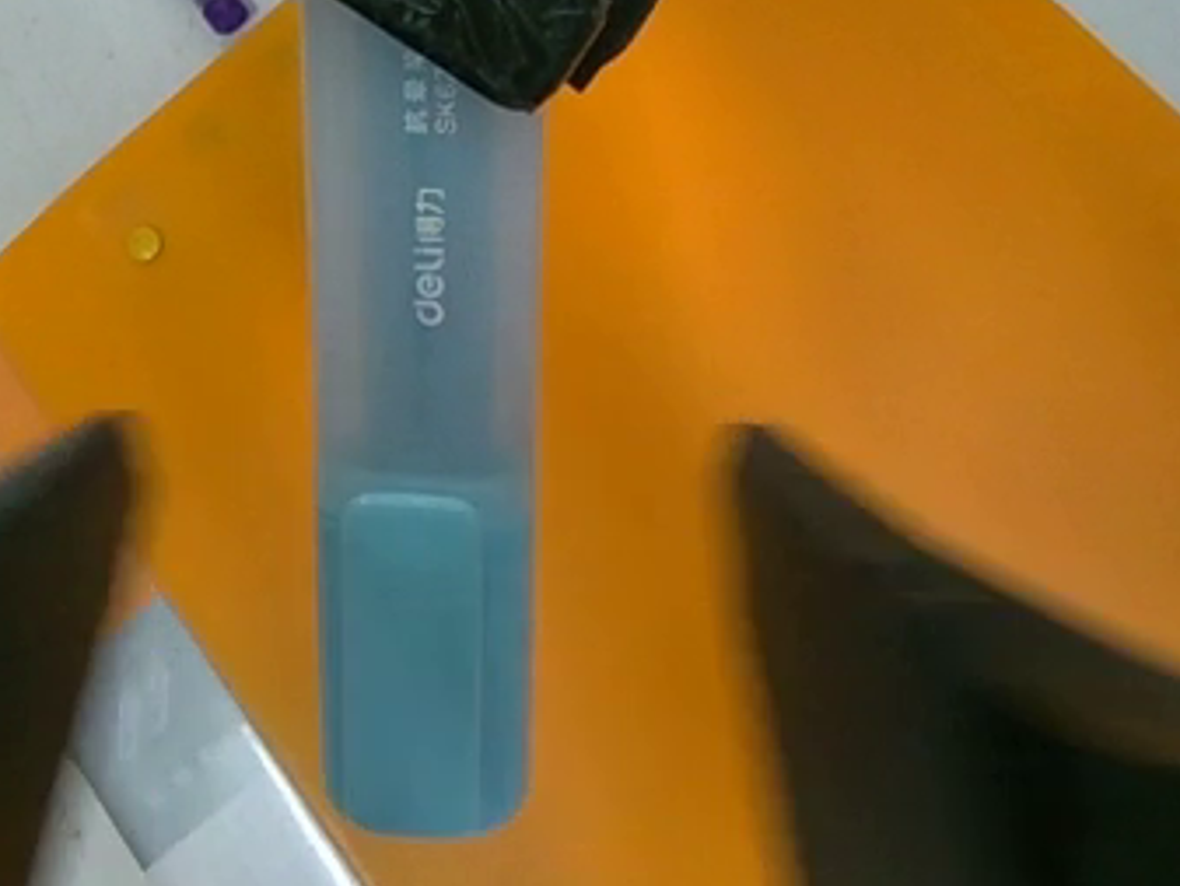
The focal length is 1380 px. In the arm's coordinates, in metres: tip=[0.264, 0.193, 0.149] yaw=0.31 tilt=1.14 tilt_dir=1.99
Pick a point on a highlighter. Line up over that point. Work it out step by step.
Highlighter: pixel (418, 495)
Where the gripper would land: (429, 457)
Gap right in the image ≈ 0.002 m
Gap up in the image ≈ -0.006 m
Image right, in the arm's axes = (cos(yaw), sin(yaw)) = (cos(0.31), sin(0.31)) = (0.952, 0.305)
Image up, in the arm's axes = (-sin(yaw), cos(yaw)) = (-0.305, 0.952)
Move = gap right × image right + gap up × image up = 0.002 × (0.952, 0.305) + (-0.006) × (-0.305, 0.952) = (0.004, -0.005) m
Goal = tip + move = (0.264, 0.193) + (0.004, -0.005) = (0.268, 0.188) m
Length of the move = √(0.004² + (-0.005)²) = 0.006 m
Lined up before the move (within 0.02 m)? 0.006 < 0.02, so yes
